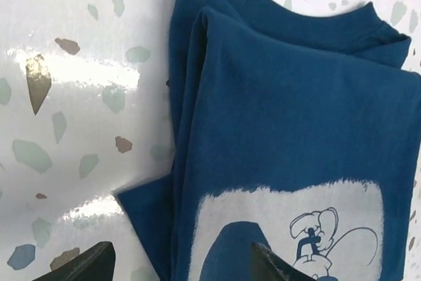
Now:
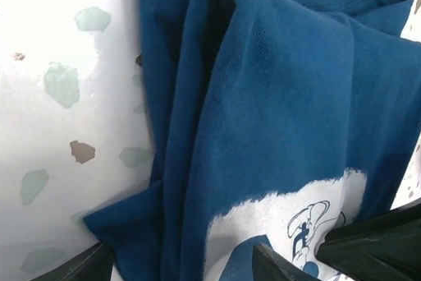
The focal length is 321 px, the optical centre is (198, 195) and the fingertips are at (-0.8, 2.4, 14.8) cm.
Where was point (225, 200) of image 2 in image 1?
[216, 184]
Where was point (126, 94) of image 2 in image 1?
[157, 106]
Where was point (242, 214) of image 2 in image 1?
[233, 199]
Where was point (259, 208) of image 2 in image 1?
[251, 198]
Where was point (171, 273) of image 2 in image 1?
[175, 242]
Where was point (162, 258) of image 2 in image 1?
[174, 231]
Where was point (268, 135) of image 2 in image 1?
[250, 135]
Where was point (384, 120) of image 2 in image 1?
[385, 135]
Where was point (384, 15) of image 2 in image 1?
[380, 51]
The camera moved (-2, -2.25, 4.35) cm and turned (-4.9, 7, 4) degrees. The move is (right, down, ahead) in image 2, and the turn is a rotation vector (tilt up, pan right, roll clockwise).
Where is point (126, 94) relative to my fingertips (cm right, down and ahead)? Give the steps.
Same point in image 1: (157, 106)
Lens distortion: small
Without the rotation = (157, 106) rotated by (4.9, -7, -4) degrees = (107, 78)
Parallax in x = 107 - 126 = -19 px
Pixels from centre = 107 - 198 = -91 px
Depth = (focal length * move right - pixels from centre * move ahead) / parallax = (321 * (-2) - (-91) * 4.35) / (-19) = (-642 - (-395.85)) / (-19) = -246.15 / (-19) = 13.0 cm
Right of the camera = (x - centre x) * depth / focal length = (126 - 198) * 13.0 / 321 = -2.9 cm
Down from the camera = (y - centre y) * depth / focal length = (94 - 195) * 13.0 / 321 = -4.1 cm
Offset = (right, down, depth) - fingertips = (-2.9, -4.1, 13.0) - (-0.8, 2.4, 14.8) = (-2.1, -6.5, -1.8) cm
Is that point where the fingertips would close? no
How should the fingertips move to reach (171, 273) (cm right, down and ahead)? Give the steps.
Same point in image 1: (175, 242)
Lens distortion: small
Without the rotation = (175, 242) rotated by (4.9, -7, -4) degrees = (138, 218)
Parallax in y = 218 - 273 = -55 px
Pixels from centre = 218 - 195 = 23 px
Depth = (focal length * move down - pixels from centre * move ahead) / parallax = (321 * (-2.25) - 23 * 4.35) / (-55) = (-722.25 - 100.05) / (-55) = -822.3 / (-55) = 15.0 cm
Right of the camera = (x - centre x) * depth / focal length = (171 - 198) * 15.0 / 321 = -1.3 cm
Down from the camera = (y - centre y) * depth / focal length = (273 - 195) * 15.0 / 321 = 3.6 cm
Offset = (right, down, depth) - fingertips = (-1.3, 3.6, 15.0) - (-0.8, 2.4, 14.8) = (-0.5, 1.2, 0.2) cm
Is that point where the fingertips would close? yes
